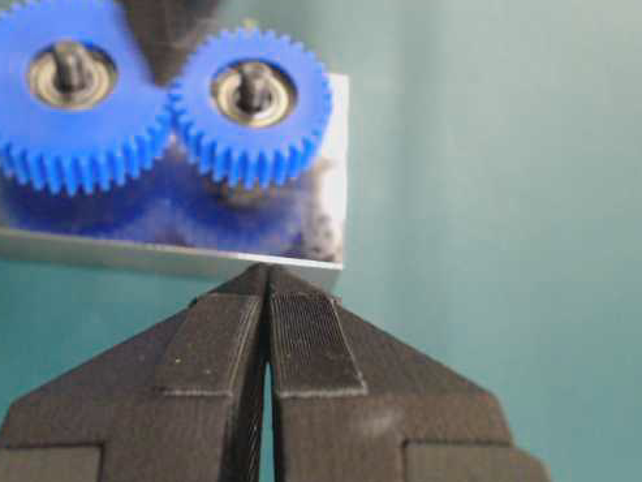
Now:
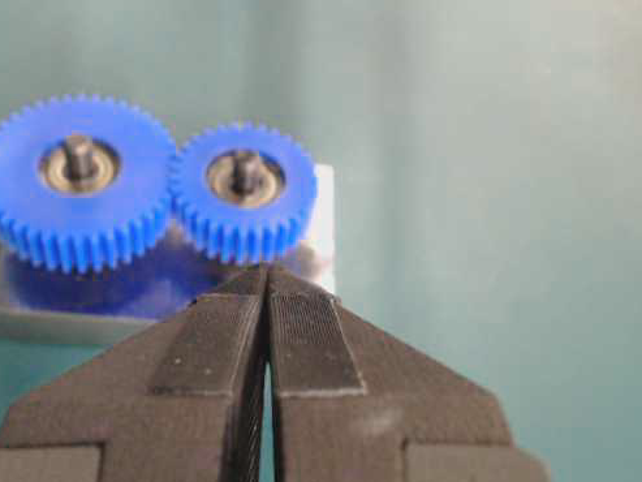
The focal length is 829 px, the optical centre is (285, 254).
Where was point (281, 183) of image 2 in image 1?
[293, 98]
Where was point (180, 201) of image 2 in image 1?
[182, 119]
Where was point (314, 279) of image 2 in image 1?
[324, 203]
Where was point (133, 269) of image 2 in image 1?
[129, 188]
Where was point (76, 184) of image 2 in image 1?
[67, 95]
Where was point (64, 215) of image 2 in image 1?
[54, 131]
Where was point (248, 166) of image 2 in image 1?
[256, 82]
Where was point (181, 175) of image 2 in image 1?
[183, 90]
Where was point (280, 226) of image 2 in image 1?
[292, 148]
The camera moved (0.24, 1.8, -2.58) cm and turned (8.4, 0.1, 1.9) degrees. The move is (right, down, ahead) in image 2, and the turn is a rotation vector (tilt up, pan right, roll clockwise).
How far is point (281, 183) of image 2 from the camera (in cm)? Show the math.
In image 1: (293, 98)
Lens distortion: small
With the camera's turn undone = (293, 98) rotated by (-8.4, -0.1, -1.9) degrees = (288, 221)
Disparity in y = 221 - 183 = 38 px
Pixels from centre = 221 - 254 = -33 px
Depth = (focal length · move down - pixels from centre · move ahead) / disparity = (829 · 1.8 - (-33) · (-2.58)) / 38 = (1492.2 - 85.14) / 38 = 1407.06 / 38 = 37.0 cm
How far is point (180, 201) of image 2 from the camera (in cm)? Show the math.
In image 1: (182, 119)
Lens distortion: small
With the camera's turn undone = (182, 119) rotated by (-8.4, -0.1, -1.9) degrees = (179, 245)
Disparity in y = 245 - 201 = 44 px
Pixels from centre = 245 - 254 = -9 px
Depth = (focal length · move down - pixels from centre · move ahead) / disparity = (829 · 1.8 - (-9) · (-2.58)) / 44 = (1492.2 - 23.22) / 44 = 1468.98 / 44 = 33.4 cm
